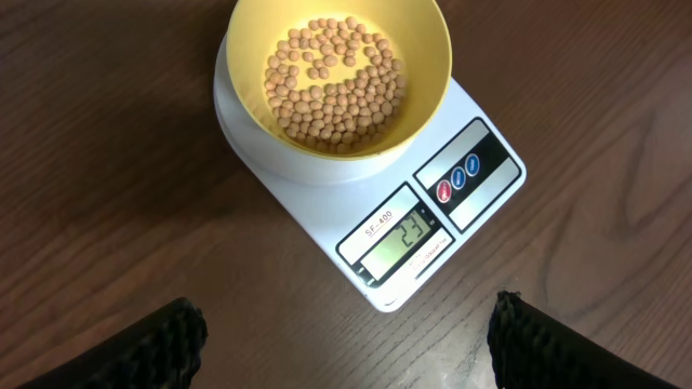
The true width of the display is two centimetres.
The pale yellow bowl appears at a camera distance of twenty-one centimetres.
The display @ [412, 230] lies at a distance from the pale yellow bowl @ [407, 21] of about thirteen centimetres.
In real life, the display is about five centimetres long.
